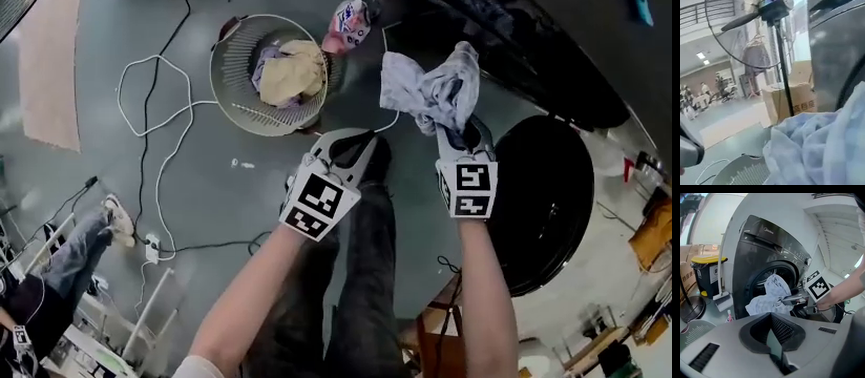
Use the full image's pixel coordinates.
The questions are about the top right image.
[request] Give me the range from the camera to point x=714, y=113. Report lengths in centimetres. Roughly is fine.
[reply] 341
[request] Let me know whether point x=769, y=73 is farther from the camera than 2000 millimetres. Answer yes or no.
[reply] Yes.
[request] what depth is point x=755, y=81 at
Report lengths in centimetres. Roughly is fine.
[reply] 398
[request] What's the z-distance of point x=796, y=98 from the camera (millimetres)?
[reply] 1131
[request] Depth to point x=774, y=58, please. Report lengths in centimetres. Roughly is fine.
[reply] 327
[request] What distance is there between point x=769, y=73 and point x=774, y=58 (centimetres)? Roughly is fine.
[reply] 65
